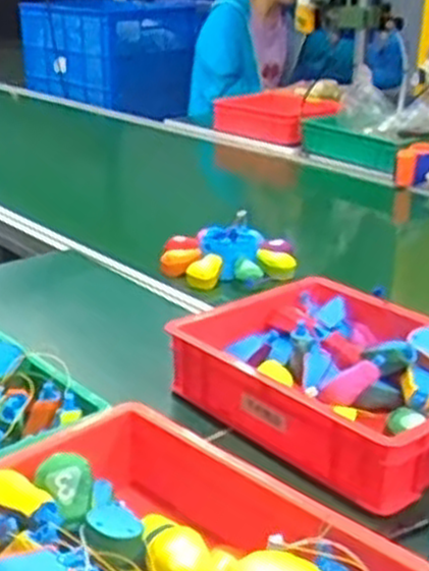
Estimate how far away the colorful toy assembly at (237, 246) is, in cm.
138.9
